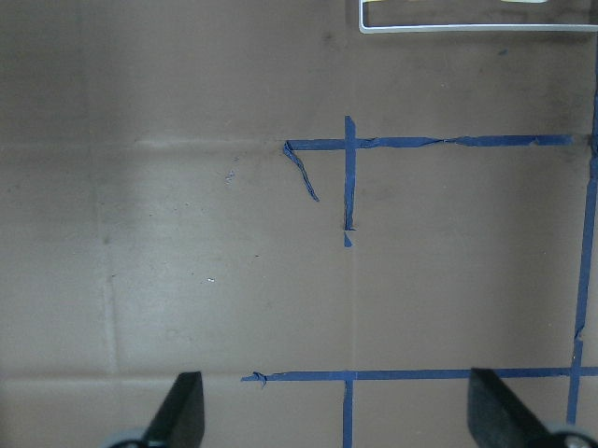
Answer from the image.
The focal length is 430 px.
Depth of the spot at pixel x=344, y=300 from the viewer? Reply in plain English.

Looks like 44.5cm.

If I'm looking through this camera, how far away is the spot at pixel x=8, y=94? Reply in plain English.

41.2cm from the camera.

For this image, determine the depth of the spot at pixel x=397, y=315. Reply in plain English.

The camera is 44.8cm from the spot at pixel x=397, y=315.

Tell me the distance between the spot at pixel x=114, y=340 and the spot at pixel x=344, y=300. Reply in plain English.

~24.4cm

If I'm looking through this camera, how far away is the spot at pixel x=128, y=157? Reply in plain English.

Approximately 42.2cm.

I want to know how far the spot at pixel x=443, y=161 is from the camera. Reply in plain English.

42.3cm.

